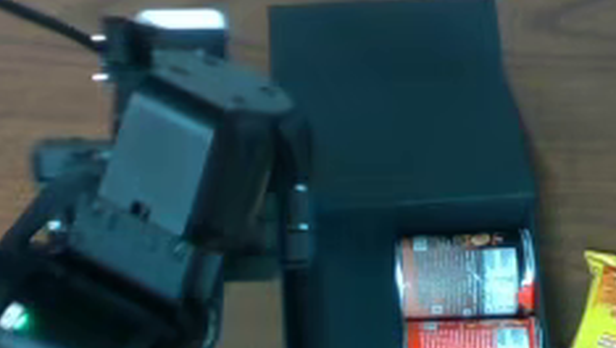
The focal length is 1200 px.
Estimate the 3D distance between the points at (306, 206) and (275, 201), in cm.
2.8
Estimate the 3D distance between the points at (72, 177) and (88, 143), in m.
0.021
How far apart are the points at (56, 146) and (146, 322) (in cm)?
19.4
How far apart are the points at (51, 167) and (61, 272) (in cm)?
17.0
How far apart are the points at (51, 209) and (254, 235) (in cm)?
10.3
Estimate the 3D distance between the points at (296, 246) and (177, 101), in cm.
18.6
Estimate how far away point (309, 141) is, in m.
0.596
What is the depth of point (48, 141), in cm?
58.1
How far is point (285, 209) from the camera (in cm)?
60.5
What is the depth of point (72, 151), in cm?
57.6
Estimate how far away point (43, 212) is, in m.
0.598
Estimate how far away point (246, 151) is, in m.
0.462
